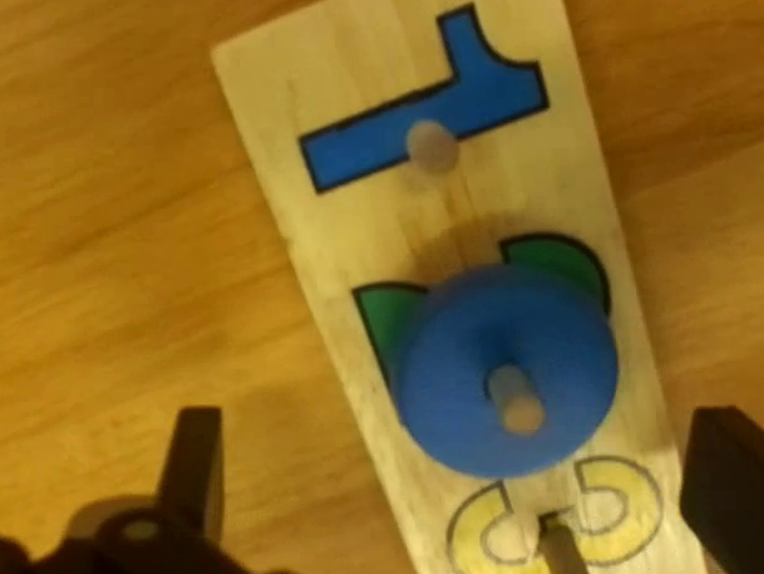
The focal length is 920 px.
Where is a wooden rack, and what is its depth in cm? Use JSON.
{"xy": [371, 38], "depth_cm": 15.4}
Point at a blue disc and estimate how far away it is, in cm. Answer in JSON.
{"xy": [452, 371], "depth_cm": 16.2}
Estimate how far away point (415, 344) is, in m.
0.162
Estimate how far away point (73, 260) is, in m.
0.170
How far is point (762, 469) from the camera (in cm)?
13.9
